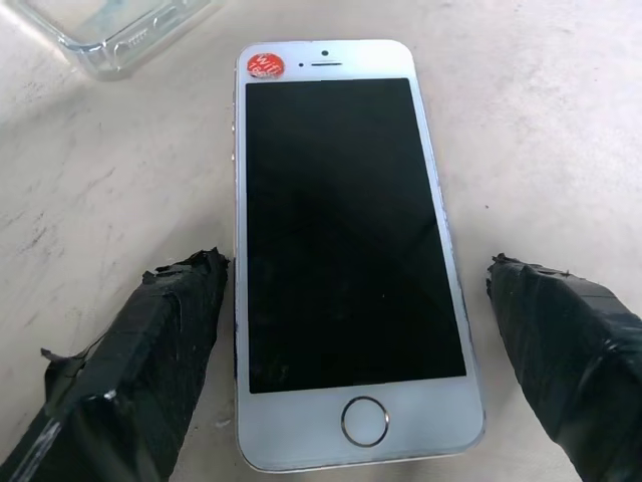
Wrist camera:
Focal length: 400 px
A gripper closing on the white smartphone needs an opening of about 5.6 cm.
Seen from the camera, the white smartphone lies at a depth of 9.9 cm.
